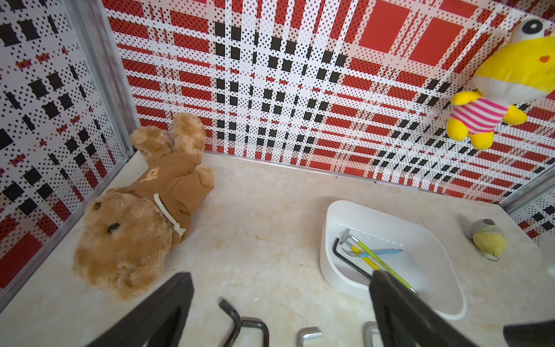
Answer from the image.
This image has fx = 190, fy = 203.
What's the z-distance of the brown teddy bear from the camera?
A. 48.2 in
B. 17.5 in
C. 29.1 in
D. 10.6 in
D.
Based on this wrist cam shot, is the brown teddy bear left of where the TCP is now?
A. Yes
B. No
A.
